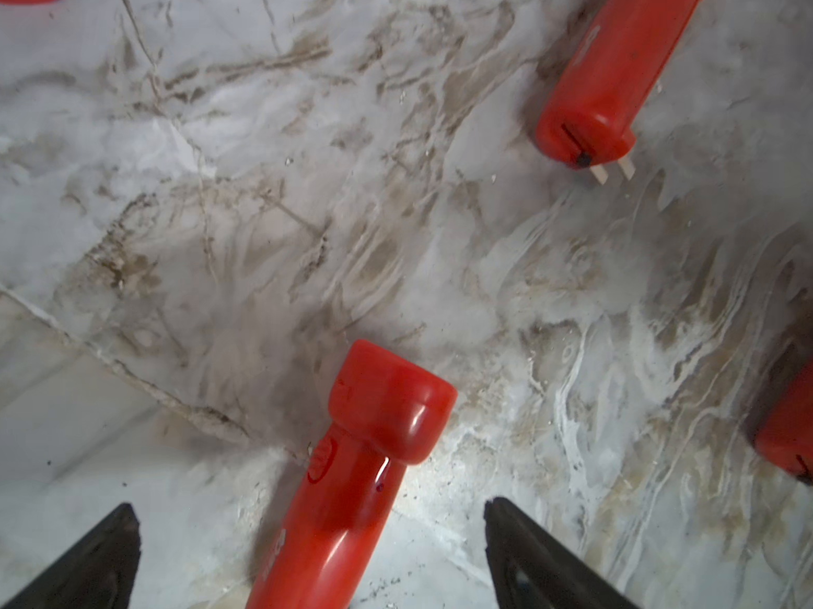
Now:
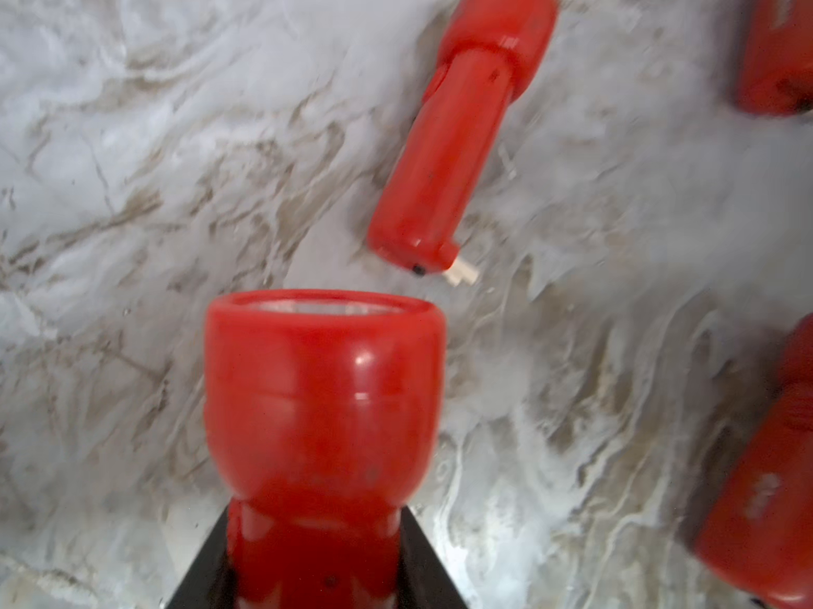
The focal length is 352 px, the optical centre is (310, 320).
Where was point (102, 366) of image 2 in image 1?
[262, 213]
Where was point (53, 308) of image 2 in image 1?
[212, 144]
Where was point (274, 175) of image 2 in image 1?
[444, 44]
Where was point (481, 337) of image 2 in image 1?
[613, 239]
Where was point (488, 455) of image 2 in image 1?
[606, 344]
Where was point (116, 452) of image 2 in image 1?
[274, 301]
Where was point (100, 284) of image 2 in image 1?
[262, 127]
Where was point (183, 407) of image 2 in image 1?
[341, 265]
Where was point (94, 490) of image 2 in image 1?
[251, 335]
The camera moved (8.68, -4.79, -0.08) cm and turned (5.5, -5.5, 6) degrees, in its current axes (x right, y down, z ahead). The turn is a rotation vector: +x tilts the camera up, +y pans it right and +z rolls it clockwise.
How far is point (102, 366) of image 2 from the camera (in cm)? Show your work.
Match in image 1: (262, 213)
Lens distortion: small
Corrected for the turn = (262, 213) rotated by (-5.5, 5.5, -6) degrees = (288, 253)
Disparity in x = 288 - 102 = 186 px
Pixels from centre = 288 - 310 = -22 px
Depth = (focal length * move right - pixels from centre * move ahead) / disparity = (352 * 8.68 - (-22) * (-0.08)) / 186 = (3055.36 - 1.76) / 186 = 3053.6 / 186 = 16.4 cm
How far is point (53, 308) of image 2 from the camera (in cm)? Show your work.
Match in image 1: (212, 144)
Lens distortion: small, but non-square pixels can throw off triangulation
Depth: about 16.6 cm
